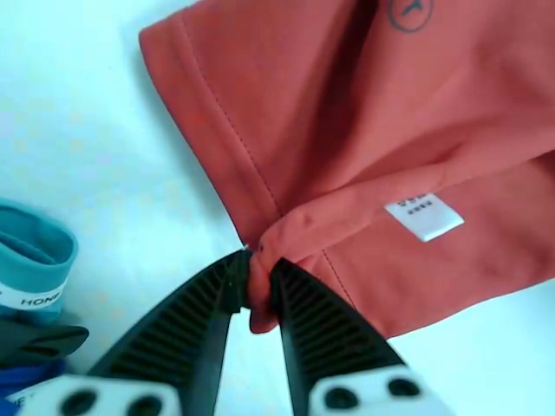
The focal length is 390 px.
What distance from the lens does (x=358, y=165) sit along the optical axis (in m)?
0.149

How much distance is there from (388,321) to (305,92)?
106 mm

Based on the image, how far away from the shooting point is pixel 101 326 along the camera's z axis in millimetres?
181

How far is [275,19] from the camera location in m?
0.131

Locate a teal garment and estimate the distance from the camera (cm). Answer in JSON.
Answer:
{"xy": [35, 251], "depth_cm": 15.7}

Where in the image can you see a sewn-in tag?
(424, 216)

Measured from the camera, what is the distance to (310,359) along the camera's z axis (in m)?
0.086

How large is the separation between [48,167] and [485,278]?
0.620ft

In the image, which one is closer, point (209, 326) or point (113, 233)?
point (209, 326)

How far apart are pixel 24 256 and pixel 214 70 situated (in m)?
0.104

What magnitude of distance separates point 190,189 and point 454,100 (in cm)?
10.7

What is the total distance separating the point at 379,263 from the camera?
17.1 centimetres

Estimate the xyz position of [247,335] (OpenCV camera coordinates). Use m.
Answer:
(-0.010, 0.062, 0.184)

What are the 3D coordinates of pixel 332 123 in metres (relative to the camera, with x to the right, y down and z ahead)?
(0.024, -0.030, 0.146)

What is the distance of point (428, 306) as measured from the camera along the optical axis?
0.580 feet

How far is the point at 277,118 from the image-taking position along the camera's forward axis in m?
0.143

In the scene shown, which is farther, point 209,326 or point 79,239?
point 79,239

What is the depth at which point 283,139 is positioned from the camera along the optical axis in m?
0.146
